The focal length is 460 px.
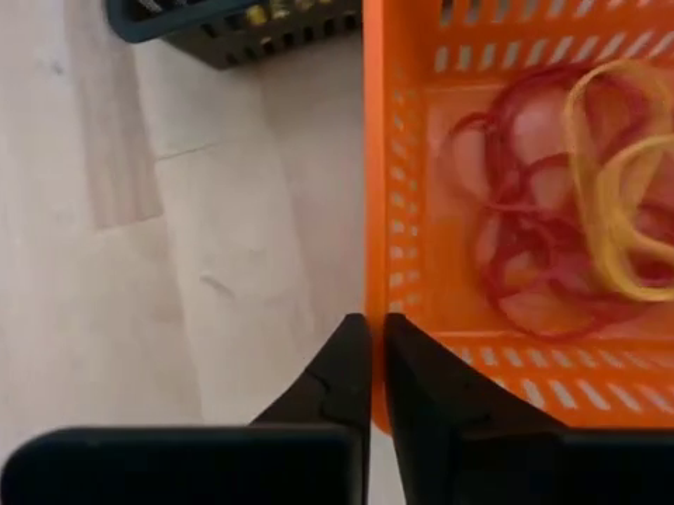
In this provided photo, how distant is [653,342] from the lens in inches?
5.79

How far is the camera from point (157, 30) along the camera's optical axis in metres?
0.11

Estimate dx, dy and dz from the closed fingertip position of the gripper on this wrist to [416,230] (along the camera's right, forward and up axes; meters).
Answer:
(0.016, 0.035, 0.026)

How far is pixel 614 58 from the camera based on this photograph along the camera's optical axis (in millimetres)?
151

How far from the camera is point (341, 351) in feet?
0.28

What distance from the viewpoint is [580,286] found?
0.15 meters

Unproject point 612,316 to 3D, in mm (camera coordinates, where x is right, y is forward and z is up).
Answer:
(90, 149, -21)

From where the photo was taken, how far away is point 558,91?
0.506 feet

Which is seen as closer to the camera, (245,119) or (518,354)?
(518,354)

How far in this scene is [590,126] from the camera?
6.02 inches

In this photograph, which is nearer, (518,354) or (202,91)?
(518,354)

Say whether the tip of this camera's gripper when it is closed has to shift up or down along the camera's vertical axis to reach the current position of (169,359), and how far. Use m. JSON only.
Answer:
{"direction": "down", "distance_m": 0.020}

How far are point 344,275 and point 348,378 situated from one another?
88 mm

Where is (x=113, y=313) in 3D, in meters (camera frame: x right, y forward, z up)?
(-0.082, 0.164, -0.022)

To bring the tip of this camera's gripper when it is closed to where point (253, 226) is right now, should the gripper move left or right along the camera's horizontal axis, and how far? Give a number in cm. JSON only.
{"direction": "left", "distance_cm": 3.9}

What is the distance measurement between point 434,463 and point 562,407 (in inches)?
2.88

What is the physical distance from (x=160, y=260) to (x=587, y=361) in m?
0.15

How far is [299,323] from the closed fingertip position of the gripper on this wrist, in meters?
0.06

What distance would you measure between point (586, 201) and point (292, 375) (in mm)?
115

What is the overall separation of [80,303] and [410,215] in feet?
0.41

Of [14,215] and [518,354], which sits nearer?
[518,354]

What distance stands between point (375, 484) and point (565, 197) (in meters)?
0.12

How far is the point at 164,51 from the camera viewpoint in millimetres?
168

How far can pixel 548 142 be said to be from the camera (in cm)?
15.4

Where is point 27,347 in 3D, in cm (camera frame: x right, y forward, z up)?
(-11.5, 16.6, -3.5)
